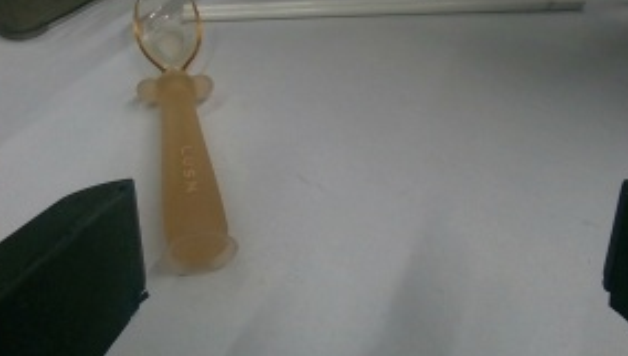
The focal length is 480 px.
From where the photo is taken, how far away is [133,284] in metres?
0.08

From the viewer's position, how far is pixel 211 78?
0.620 feet

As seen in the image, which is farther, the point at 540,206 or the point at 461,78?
the point at 461,78

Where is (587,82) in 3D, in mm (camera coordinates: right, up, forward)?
(143, 50, 244)

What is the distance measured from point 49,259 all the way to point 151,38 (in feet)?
0.56

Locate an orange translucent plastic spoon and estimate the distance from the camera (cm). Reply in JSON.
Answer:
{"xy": [184, 151], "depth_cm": 15.4}

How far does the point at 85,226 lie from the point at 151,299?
0.247 feet

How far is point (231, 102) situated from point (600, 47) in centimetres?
21.8

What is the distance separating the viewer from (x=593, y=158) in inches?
8.17

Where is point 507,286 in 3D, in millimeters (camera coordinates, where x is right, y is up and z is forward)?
(65, -36, 159)

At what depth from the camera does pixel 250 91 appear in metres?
0.20

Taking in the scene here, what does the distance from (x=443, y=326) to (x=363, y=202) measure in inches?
1.96

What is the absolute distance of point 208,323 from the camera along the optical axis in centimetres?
13.7

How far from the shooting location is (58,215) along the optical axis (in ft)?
0.24

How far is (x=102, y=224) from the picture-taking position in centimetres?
7.4

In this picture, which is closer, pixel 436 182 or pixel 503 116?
pixel 436 182

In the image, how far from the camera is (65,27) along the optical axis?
0.21 m

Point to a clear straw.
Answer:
[381,5]

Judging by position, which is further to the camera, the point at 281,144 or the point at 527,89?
the point at 527,89
